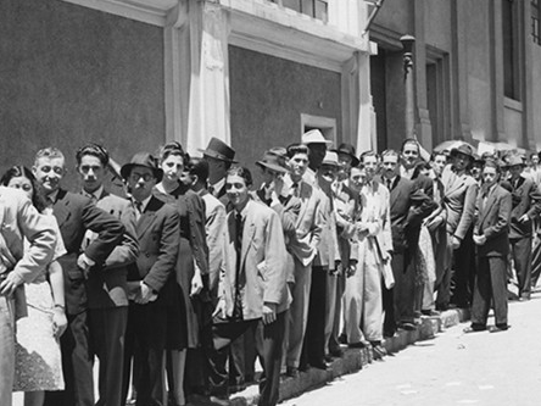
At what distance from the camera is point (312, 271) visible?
1159 cm

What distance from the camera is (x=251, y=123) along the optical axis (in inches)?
746

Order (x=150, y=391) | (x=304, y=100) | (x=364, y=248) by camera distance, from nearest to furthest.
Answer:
1. (x=150, y=391)
2. (x=364, y=248)
3. (x=304, y=100)

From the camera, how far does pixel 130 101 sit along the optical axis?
15238mm

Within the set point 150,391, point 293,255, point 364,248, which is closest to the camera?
point 150,391

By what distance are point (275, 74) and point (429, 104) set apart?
412 inches

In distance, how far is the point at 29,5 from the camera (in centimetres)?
1305

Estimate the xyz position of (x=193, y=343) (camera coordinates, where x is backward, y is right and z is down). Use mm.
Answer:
(-9403, -610, 1105)

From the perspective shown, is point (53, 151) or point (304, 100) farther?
point (304, 100)

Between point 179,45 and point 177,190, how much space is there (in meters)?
7.16

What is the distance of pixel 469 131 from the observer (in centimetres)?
3063

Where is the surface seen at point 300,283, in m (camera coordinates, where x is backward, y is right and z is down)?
(-11.11, 0.28, 0.75)

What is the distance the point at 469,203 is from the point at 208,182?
231 inches

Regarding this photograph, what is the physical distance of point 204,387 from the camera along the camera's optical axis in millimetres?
9955

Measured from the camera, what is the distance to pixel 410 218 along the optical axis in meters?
14.1

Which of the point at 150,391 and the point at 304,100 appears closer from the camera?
the point at 150,391

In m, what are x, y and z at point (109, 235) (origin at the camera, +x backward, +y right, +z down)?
(-8.36, -1.13, 0.23)

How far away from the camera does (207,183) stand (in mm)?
10224

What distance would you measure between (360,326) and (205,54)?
5.34m

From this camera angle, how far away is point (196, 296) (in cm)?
951

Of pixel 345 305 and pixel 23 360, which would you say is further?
pixel 345 305

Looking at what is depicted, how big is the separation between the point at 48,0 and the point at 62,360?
245 inches

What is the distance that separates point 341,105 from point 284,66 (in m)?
2.78
